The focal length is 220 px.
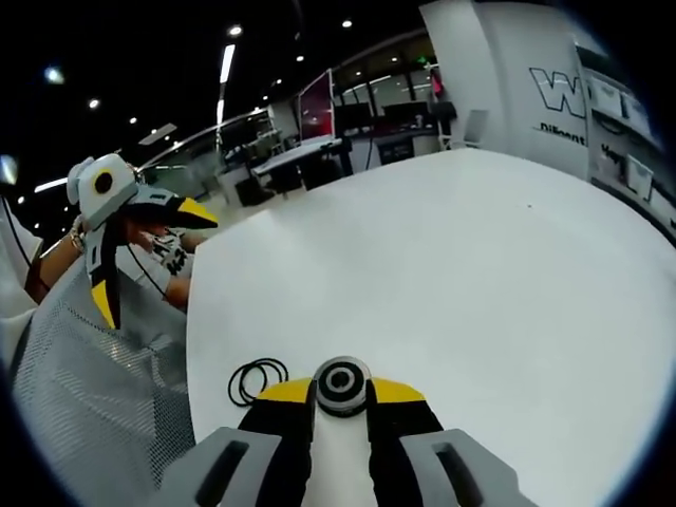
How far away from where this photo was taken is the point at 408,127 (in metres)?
1.86

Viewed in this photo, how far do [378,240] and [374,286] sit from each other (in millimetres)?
93

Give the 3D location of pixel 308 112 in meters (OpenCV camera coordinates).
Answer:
(-0.112, -0.552, 0.648)

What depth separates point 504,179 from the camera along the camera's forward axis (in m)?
0.44

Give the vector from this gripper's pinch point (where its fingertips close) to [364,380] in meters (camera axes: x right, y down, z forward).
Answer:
(0.012, 0.014, 0.010)

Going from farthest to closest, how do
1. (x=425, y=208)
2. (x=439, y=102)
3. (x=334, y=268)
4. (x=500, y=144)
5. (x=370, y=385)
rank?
(x=439, y=102) → (x=500, y=144) → (x=425, y=208) → (x=334, y=268) → (x=370, y=385)

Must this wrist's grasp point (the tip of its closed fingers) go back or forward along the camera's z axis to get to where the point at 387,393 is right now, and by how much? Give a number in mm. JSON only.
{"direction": "back", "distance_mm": 41}

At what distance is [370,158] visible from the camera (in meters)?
1.78

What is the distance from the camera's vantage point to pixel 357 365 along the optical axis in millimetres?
145

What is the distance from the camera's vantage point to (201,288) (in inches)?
12.18

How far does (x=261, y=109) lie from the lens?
3300 mm

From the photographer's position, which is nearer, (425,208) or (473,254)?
(473,254)

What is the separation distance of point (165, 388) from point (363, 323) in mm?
234

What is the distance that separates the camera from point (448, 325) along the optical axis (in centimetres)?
17.4

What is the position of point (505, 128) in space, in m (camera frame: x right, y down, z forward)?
(1.368, -1.162, 1.197)

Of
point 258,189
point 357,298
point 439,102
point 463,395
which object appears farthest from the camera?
point 258,189

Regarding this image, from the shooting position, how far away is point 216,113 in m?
2.92

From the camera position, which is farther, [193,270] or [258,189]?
[258,189]

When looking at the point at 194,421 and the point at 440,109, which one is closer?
the point at 194,421

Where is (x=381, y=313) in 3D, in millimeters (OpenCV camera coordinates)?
(38, 42, 204)

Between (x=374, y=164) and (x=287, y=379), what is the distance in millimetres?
1961

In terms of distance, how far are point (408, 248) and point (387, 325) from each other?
0.12m

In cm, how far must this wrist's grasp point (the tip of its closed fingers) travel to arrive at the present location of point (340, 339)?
6.5

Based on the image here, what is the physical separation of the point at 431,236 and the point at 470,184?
270 mm

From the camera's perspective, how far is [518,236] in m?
0.24

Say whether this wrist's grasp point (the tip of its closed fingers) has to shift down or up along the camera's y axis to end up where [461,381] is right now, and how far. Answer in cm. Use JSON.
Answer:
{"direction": "down", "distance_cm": 2.2}

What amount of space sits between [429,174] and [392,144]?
1520 millimetres
